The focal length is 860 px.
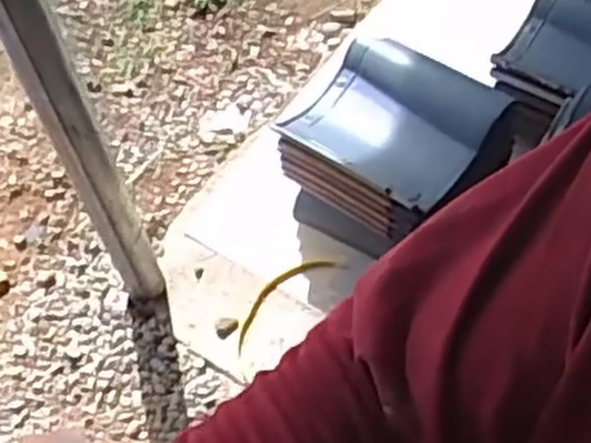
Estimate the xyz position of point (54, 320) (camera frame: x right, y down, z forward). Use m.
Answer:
(-0.442, 0.182, 1.610)

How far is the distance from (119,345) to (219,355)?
18.4 cm

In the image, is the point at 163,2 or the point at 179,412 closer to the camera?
the point at 179,412

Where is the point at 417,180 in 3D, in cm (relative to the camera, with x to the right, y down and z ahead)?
(21.1, -7.1, 147.7)

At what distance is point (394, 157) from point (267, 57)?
1.953ft

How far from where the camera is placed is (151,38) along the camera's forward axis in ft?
6.644

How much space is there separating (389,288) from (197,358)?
1220mm

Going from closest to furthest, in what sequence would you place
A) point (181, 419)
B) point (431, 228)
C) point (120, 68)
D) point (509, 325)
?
point (509, 325) → point (431, 228) → point (181, 419) → point (120, 68)

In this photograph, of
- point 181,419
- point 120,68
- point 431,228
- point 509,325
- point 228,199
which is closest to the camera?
point 509,325

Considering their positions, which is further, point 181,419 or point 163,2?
point 163,2

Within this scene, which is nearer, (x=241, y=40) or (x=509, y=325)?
(x=509, y=325)

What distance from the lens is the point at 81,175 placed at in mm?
1311

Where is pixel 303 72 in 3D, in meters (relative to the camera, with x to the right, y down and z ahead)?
(0.019, -0.342, 1.967)

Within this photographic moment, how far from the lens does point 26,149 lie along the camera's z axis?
5.995ft

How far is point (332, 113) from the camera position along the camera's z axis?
1.566m

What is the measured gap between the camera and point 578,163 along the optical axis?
324 millimetres

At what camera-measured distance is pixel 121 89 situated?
1.930 meters

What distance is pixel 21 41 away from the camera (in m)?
1.051

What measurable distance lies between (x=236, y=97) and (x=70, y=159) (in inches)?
27.67

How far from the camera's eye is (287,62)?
6.517 feet

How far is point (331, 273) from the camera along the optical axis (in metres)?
1.614

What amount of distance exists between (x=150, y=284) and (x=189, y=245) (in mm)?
132

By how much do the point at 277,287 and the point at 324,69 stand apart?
588mm
